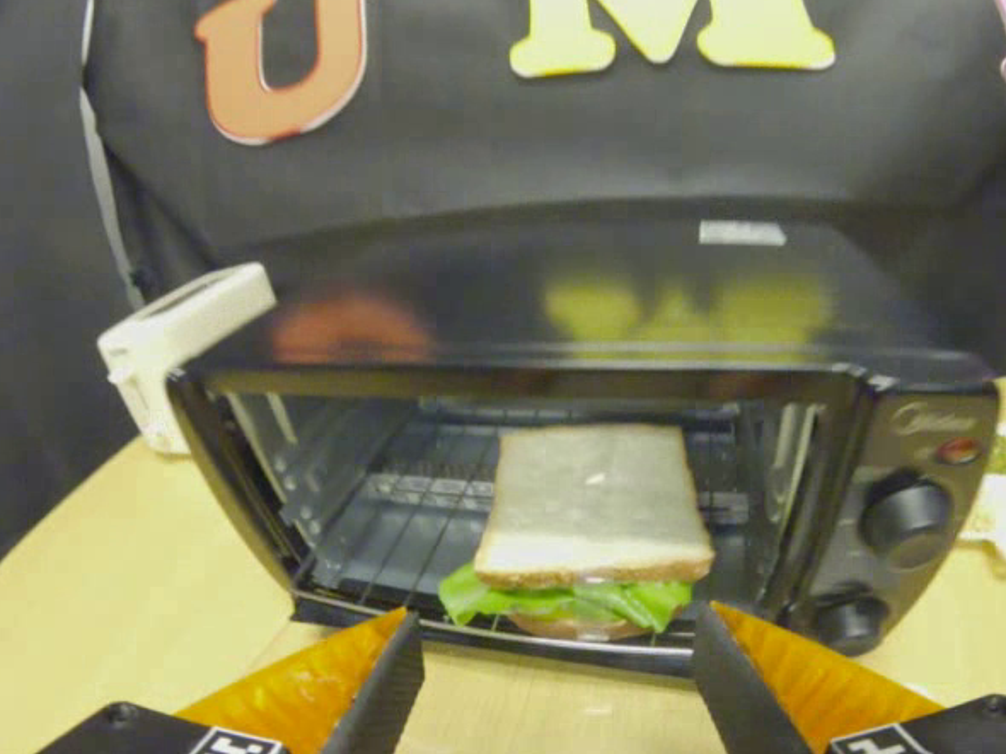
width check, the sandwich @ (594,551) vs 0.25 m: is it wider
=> No
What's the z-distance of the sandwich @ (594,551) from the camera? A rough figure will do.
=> I'd estimate 10 in.
